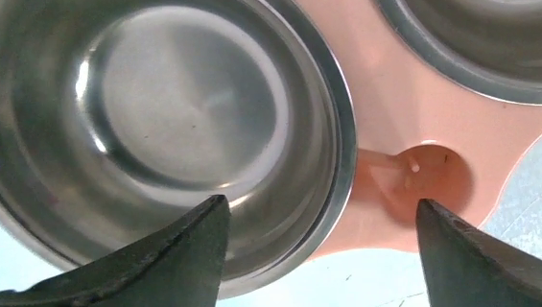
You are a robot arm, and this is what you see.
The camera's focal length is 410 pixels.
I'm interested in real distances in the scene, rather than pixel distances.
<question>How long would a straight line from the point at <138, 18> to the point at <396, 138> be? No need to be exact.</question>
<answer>Approximately 10 cm</answer>
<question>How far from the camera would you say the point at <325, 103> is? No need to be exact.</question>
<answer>Approximately 13 cm</answer>
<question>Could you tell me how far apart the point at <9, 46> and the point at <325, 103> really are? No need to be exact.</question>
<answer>Approximately 10 cm</answer>
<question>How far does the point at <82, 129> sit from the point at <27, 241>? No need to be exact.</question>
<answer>Approximately 4 cm</answer>
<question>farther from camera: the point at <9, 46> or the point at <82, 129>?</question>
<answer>The point at <82, 129></answer>
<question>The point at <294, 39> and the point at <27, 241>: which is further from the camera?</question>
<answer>The point at <27, 241></answer>
